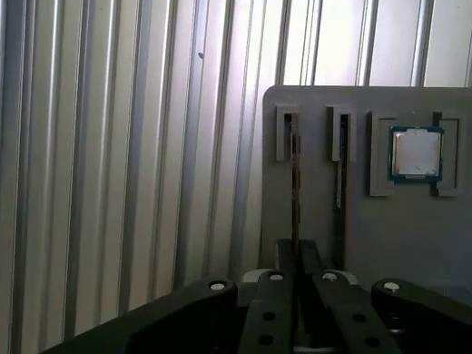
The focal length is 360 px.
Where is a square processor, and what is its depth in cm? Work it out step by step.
Location: (415, 145)
Edge pixels: (415, 180), (416, 127)
Apparent size = sqrt((416 - 415)^2 + (180 - 127)^2) = 53 px
True size ≈ 3.7 cm
Distance from the camera = focal length * true size / apparent size = 360 * 3.7 / 53 = 25.1 cm
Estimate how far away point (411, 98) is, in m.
0.25
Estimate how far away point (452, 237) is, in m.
0.26
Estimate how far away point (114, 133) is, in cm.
25.8
